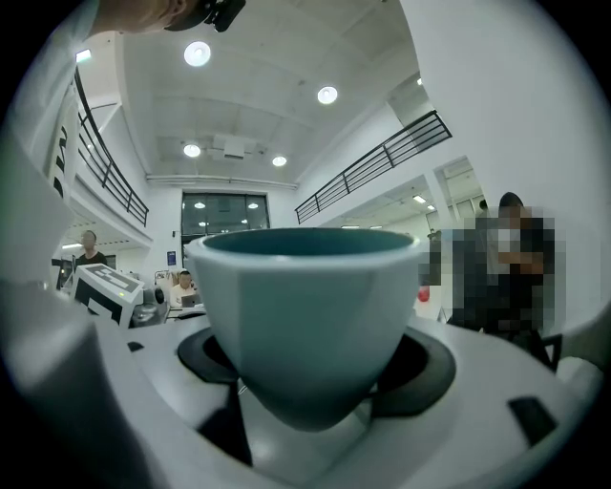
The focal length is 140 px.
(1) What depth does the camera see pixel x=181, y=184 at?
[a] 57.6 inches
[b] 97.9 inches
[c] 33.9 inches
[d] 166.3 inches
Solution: d
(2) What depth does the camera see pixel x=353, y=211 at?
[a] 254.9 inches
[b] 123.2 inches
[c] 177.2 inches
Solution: c
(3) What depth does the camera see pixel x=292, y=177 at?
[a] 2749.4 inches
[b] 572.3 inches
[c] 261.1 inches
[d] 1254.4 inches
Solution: c
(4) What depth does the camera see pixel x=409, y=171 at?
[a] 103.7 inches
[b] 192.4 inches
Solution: a
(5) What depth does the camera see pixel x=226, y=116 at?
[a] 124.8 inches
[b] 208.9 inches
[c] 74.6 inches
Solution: a
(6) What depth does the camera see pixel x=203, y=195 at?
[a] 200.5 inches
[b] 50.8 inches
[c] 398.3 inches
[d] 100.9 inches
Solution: a
